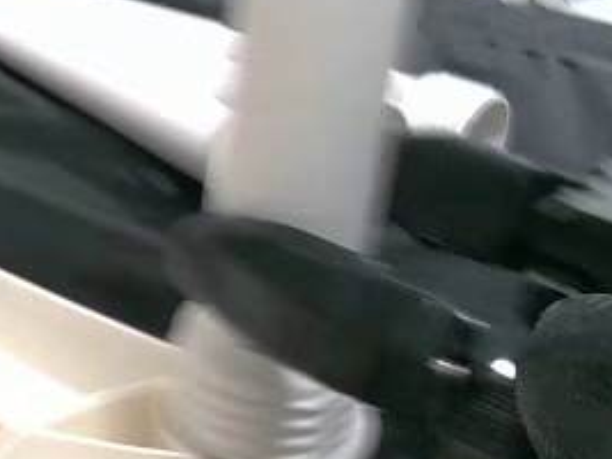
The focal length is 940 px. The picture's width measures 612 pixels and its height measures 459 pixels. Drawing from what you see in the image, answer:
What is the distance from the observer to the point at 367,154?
0.602 feet

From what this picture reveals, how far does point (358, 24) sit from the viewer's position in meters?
0.18

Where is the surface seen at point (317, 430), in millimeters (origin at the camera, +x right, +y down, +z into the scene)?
(2, 43, 199)

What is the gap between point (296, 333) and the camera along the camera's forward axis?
0.548 ft

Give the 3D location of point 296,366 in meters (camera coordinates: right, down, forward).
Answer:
(-0.002, 0.025, 0.171)

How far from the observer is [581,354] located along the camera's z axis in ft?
0.31

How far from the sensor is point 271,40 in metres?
0.17

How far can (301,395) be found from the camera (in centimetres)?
19.5

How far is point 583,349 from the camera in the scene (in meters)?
0.09

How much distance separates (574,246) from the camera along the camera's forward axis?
0.20m

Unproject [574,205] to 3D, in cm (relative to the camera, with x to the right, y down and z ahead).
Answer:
(5.5, -0.4, 20.5)

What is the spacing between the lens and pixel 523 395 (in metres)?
0.11
